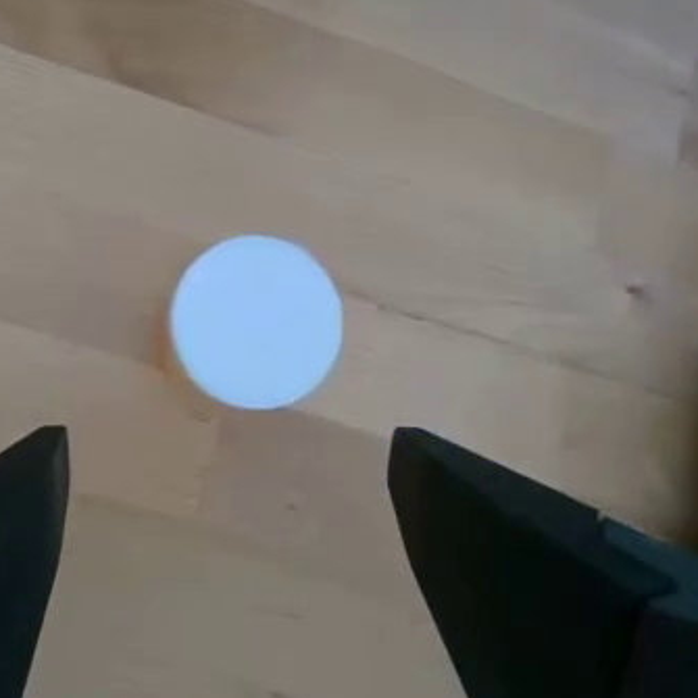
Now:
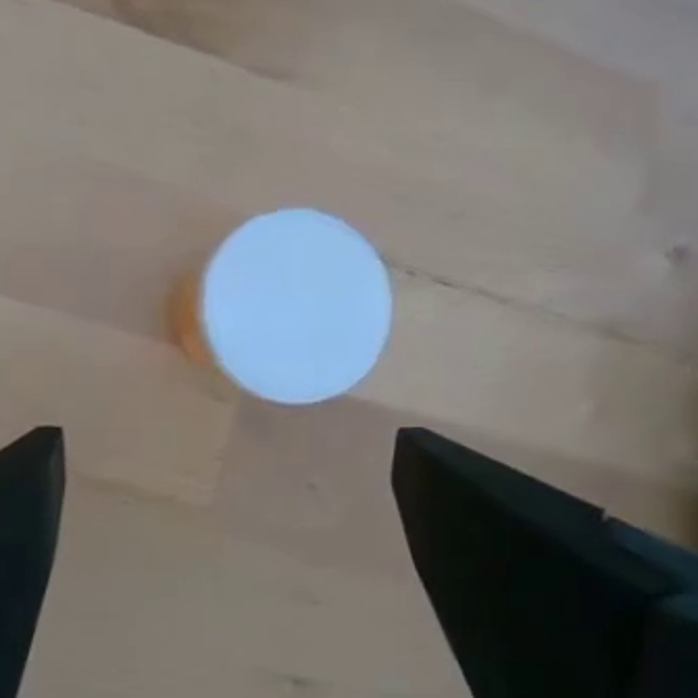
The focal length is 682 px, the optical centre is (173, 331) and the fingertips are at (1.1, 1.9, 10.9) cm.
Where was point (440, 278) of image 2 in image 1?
[410, 312]
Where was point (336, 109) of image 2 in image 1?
[307, 156]
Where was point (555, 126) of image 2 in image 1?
[511, 174]
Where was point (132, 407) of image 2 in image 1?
[120, 425]
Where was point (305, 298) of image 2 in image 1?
[263, 315]
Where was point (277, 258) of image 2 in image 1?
[237, 279]
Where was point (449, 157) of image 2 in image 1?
[412, 200]
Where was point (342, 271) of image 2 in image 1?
[296, 291]
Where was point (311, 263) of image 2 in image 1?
[268, 284]
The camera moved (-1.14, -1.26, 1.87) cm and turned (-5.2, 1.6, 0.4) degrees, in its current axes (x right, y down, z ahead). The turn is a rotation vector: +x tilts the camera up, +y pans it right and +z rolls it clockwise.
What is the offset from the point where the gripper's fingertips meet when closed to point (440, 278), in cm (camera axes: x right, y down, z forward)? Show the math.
Match in image 1: (410, 312)
Lens distortion: small
With the camera's turn undone = (410, 312) rotated by (5.2, -1.6, -0.4) degrees = (390, 249)
Parallax in x = 390 - 440 = -50 px
Pixels from centre = 390 - 173 = 217 px
Depth = (focal length · move right - pixels from centre · move ahead) / parallax = (682 · (-1.14) - 217 · 1.87) / (-50) = (-777.48 - 405.79) / (-50) = -1183.27 / (-50) = 23.7 cm
Right of the camera = (x - centre x) · depth / focal length = (440 - 173) · 23.7 / 682 = 9.3 cm
Down from the camera = (y - centre y) · depth / focal length = (278 - 331) · 23.7 / 682 = -1.8 cm
Offset = (right, down, depth) - fingertips = (9.3, -1.8, 23.7) - (1.1, 1.9, 10.9) = (8.2, -3.7, 12.8) cm
Would the fingertips close on that exact spot? no
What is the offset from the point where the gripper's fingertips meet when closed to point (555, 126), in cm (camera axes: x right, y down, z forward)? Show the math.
Match in image 1: (511, 174)
Lens distortion: small
With the camera's turn undone = (511, 174) rotated by (5.2, -1.6, -0.4) degrees = (495, 108)
Parallax in x = 495 - 555 = -60 px
Pixels from centre = 495 - 173 = 322 px
Depth = (focal length · move right - pixels from centre · move ahead) / parallax = (682 · (-1.14) - 322 · 1.87) / (-60) = (-777.48 - 602.14) / (-60) = -1379.62 / (-60) = 23.0 cm
Right of the camera = (x - centre x) · depth / focal length = (555 - 173) · 23.0 / 682 = 12.9 cm
Down from the camera = (y - centre y) · depth / focal length = (126 - 331) · 23.0 / 682 = -6.9 cm
Offset = (right, down, depth) - fingertips = (12.9, -6.9, 23.0) - (1.1, 1.9, 10.9) = (11.8, -8.8, 12.1) cm
Would the fingertips close on that exact spot? no
